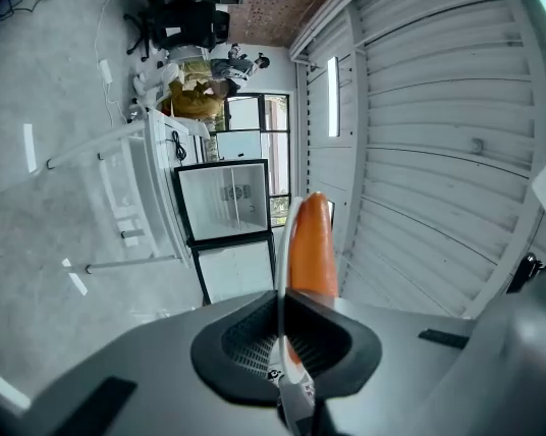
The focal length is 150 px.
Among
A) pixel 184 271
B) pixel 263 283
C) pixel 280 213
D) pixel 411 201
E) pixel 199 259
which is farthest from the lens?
pixel 280 213

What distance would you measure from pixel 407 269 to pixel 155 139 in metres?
2.600

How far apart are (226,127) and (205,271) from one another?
341.8cm

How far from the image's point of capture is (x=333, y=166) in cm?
272.6

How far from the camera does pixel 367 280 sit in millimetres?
2223

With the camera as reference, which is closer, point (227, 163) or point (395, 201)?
point (227, 163)

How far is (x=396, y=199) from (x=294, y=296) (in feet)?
7.016

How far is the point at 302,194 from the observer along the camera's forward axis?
4.011m

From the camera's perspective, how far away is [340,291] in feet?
9.876

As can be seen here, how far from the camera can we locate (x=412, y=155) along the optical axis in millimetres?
1263

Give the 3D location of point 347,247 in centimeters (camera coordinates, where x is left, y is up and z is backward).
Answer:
(-130.4, -51.2, -249.4)

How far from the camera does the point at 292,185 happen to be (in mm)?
4100

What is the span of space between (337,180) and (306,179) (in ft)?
4.218

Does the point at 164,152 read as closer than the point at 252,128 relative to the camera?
Yes

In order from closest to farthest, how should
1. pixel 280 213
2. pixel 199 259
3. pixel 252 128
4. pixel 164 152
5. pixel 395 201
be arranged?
pixel 164 152
pixel 199 259
pixel 395 201
pixel 252 128
pixel 280 213

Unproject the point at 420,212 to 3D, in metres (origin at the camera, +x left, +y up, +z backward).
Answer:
(-1.620, 0.056, -1.296)

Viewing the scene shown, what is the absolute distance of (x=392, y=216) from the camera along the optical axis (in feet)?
5.509

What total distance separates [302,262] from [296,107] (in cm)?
413.0

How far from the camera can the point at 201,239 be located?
81.5cm

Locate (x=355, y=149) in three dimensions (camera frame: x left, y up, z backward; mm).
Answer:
(-1119, 944, -1841)

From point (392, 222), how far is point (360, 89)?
5.961ft

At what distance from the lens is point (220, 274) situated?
80.3 cm

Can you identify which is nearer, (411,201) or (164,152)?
(164,152)
